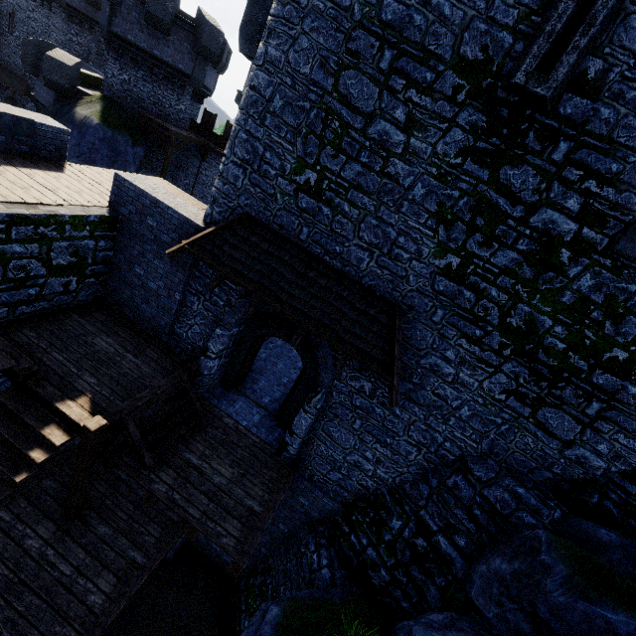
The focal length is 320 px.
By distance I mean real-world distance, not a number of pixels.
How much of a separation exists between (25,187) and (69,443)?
6.88 meters

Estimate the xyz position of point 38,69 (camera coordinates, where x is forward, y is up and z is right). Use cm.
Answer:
(2097, 1641, -1845)

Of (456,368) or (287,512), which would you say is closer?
(456,368)

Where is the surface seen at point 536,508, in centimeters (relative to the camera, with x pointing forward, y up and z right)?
(672, -402, 461)

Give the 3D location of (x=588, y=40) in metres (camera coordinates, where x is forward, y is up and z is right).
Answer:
(4.92, 4.30, 4.19)

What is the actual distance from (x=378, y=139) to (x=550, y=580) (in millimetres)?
8586

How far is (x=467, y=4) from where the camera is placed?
5.35 m

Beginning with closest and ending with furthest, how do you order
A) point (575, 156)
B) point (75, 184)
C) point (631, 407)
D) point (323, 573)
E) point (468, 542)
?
point (575, 156) < point (631, 407) < point (468, 542) < point (323, 573) < point (75, 184)

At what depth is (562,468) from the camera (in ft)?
22.6

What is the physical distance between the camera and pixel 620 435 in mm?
6367

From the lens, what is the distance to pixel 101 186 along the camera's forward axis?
9859 mm

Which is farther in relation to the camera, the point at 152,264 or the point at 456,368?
the point at 152,264

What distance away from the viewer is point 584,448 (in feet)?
21.8

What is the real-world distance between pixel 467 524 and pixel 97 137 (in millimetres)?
25621

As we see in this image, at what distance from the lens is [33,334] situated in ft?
25.5

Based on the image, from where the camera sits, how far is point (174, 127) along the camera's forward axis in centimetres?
2119

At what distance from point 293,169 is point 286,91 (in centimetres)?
150

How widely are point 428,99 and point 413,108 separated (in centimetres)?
28

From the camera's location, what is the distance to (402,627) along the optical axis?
686cm

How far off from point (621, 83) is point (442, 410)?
6613mm

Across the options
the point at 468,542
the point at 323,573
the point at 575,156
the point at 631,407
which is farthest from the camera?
the point at 323,573

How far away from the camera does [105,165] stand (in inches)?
767

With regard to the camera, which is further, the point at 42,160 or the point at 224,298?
the point at 42,160
